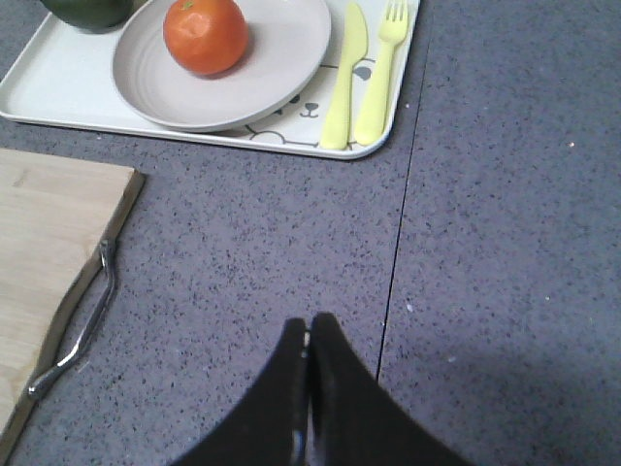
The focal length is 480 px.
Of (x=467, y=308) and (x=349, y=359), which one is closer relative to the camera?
(x=349, y=359)

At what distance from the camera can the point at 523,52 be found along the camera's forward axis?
15.88 inches

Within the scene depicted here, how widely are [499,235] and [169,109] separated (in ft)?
0.966

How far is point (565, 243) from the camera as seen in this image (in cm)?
31.8

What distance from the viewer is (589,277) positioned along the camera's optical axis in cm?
30.5

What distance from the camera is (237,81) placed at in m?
0.434

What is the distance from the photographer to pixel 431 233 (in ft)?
1.104

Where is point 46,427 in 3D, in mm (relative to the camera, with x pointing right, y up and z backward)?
(-170, -133, -312)

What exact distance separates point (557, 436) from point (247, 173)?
272 millimetres

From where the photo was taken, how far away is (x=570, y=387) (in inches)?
10.89

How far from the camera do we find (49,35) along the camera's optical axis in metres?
0.506

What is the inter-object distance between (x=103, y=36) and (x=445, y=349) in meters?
0.446

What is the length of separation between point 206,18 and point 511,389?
0.349 metres

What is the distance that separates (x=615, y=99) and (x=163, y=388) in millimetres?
390

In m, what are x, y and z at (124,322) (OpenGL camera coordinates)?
(-0.129, -0.071, -0.340)

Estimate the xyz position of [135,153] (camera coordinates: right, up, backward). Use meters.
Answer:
(-0.149, 0.059, -0.415)

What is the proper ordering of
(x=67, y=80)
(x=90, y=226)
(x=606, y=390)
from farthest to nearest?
1. (x=67, y=80)
2. (x=90, y=226)
3. (x=606, y=390)

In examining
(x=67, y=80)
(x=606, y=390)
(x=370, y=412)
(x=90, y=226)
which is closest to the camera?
(x=370, y=412)

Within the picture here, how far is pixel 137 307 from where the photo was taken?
0.344 meters

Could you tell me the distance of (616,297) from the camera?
0.297 meters

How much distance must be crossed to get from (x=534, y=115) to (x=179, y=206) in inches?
11.26

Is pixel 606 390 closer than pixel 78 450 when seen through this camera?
Yes

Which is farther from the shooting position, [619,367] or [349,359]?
[619,367]
